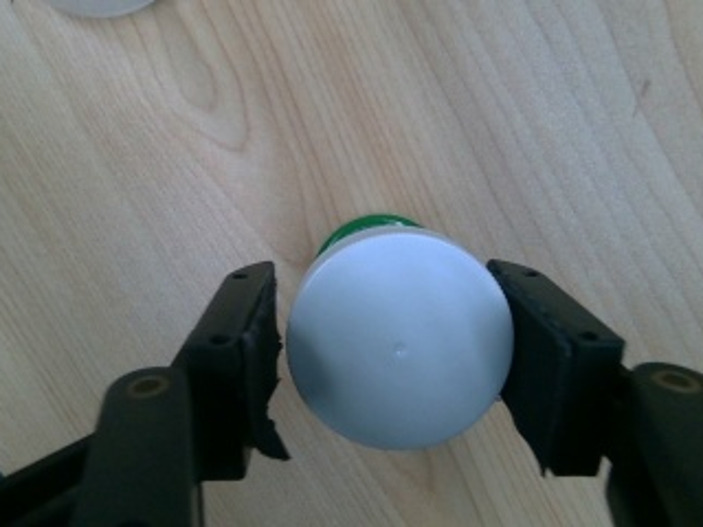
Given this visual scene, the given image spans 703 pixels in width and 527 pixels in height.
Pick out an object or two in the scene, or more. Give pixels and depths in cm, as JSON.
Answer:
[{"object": "round grey cap", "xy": [400, 334], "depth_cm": 8.1}]

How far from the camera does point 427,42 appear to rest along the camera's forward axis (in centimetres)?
12.5

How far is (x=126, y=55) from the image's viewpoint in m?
0.12

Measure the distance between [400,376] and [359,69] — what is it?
0.08 meters

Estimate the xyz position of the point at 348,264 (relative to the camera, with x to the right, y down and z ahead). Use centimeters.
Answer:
(-0.1, 0.0, 8.1)

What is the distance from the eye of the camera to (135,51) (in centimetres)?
12.4

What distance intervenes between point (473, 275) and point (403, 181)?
0.184 ft

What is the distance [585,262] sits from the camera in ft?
0.45

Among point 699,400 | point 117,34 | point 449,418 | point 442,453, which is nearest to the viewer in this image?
point 699,400

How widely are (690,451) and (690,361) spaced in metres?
0.11

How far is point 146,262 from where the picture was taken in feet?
0.44

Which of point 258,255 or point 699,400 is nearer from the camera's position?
point 699,400

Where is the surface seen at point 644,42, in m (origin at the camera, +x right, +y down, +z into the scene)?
(0.077, -0.058, 0.126)

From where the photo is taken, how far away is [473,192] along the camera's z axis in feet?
0.43

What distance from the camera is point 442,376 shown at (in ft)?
0.27

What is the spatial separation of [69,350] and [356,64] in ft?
0.38

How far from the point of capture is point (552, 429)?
72mm

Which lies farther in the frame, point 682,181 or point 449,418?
point 682,181
